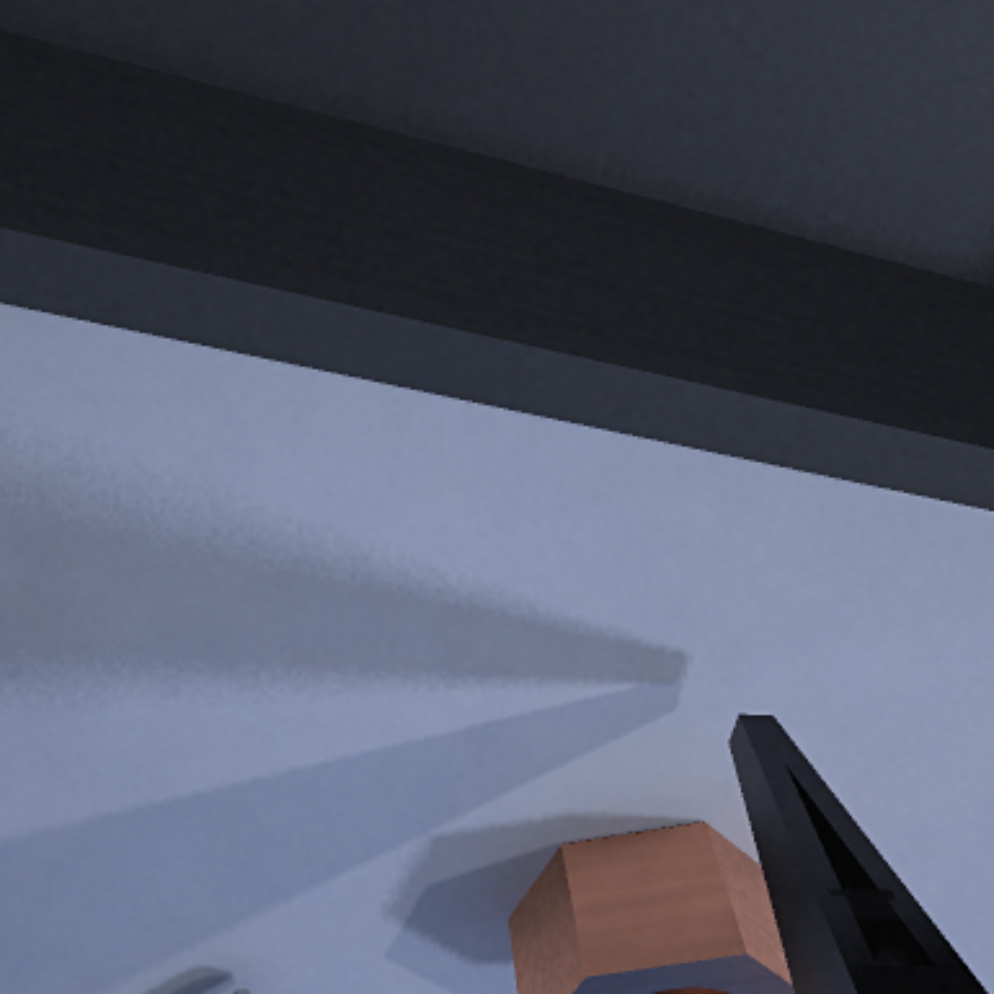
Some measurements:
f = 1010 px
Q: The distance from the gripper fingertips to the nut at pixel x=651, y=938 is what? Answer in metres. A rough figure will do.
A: 0.05 metres
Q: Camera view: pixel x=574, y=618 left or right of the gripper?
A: Right
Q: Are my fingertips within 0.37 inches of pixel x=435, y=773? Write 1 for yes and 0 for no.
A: 0
